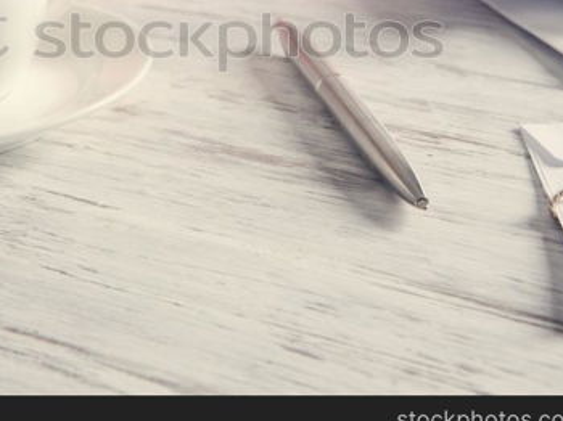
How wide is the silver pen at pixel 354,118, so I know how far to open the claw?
1.0 cm.
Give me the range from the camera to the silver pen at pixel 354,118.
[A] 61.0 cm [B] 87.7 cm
[A]
